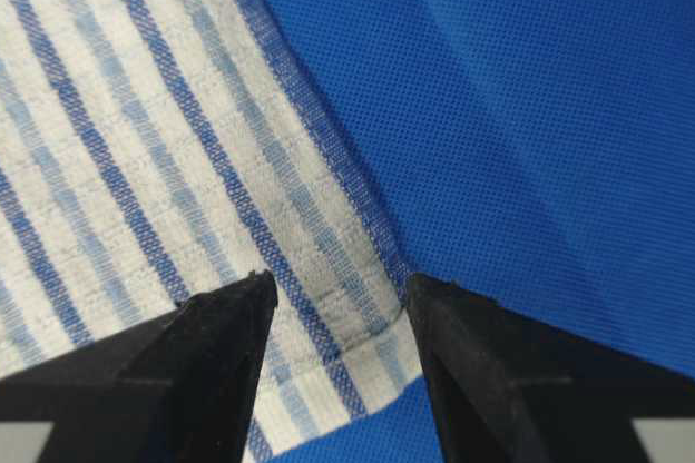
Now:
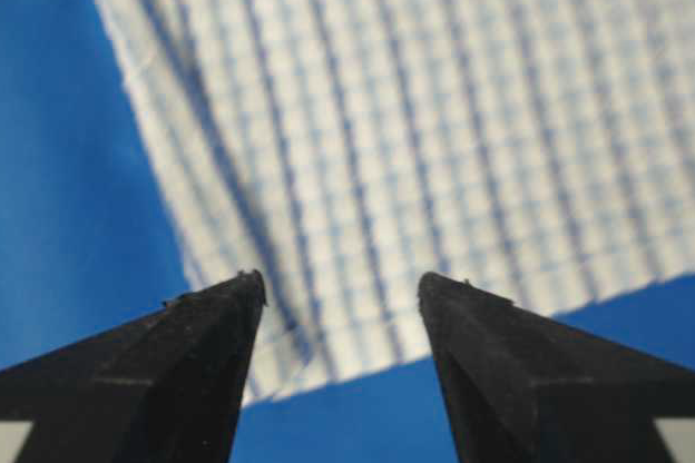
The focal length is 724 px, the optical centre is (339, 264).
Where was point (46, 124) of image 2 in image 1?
out of view
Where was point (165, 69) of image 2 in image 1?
out of view
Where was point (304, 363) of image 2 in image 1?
out of view
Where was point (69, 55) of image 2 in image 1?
out of view
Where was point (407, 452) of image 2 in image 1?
out of view
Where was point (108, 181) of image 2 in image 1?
out of view
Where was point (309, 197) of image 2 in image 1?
out of view
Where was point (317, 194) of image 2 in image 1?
out of view
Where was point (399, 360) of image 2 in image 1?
out of view
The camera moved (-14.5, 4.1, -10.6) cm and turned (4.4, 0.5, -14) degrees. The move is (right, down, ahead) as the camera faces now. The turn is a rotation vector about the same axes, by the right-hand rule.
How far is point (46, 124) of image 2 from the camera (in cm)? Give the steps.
Match in image 1: out of view, so can't triangulate
Estimated depth ≈ 28.3 cm
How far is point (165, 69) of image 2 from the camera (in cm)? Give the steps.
Match in image 1: out of view, so can't triangulate
Estimated depth ≈ 28.8 cm
